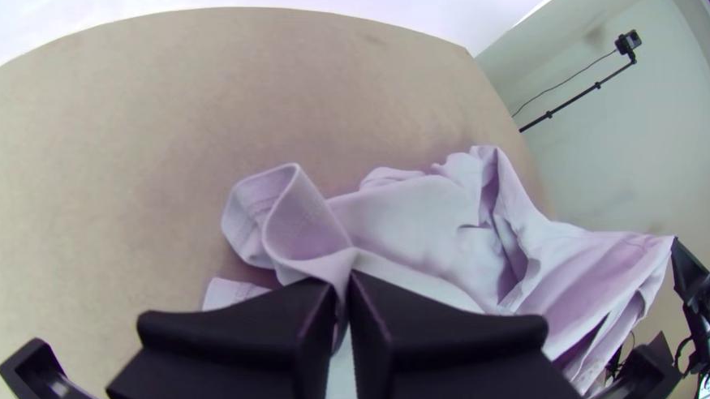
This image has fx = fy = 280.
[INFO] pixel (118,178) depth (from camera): 10.6cm
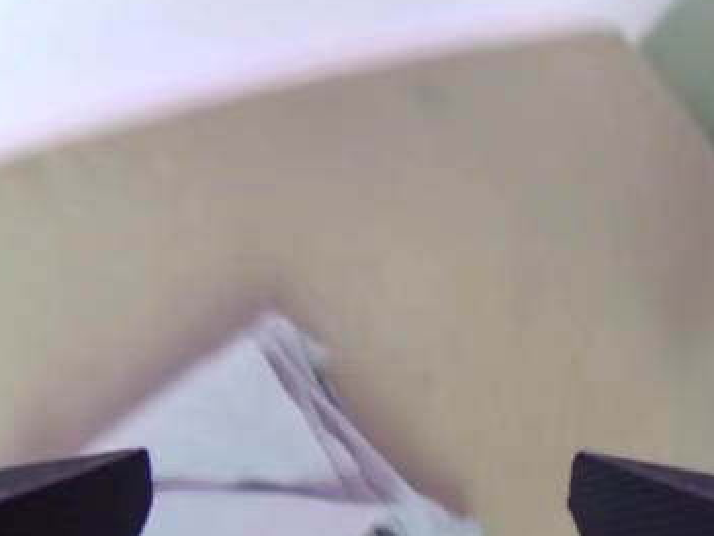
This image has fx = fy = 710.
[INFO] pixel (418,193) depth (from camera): 47.9cm
